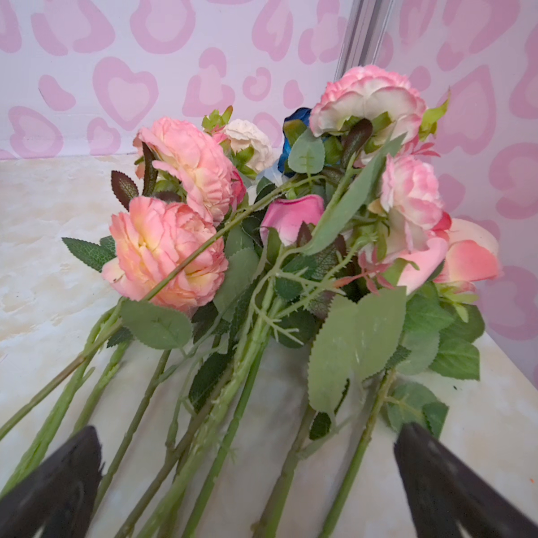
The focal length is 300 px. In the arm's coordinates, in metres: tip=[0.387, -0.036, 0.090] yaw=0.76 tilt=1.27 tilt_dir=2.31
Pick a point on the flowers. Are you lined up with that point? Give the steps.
Flowers: pixel (165, 251)
Spot straight below the gripper: (234, 502)
Offset right in the picture ~ -0.044 m
Offset up in the picture ~ 0.093 m
Picture right, in the arm's axes = (cos(yaw), sin(yaw)) = (cos(0.76), sin(0.76)) = (0.725, 0.689)
Picture up, in the arm's axes = (-sin(yaw), cos(yaw)) = (-0.689, 0.725)
Move = offset right * picture right + offset up * picture up = -0.044 * (0.725, 0.689) + 0.093 * (-0.689, 0.725) = (-0.096, 0.037) m
Goal = tip + move = (0.387, -0.036) + (-0.096, 0.037) = (0.291, 0.001) m
Length of the move = sqrt((-0.096)**2 + 0.037**2) = 0.103 m
Lined up (within 0.02 m)? 0.103 >= 0.02, so no
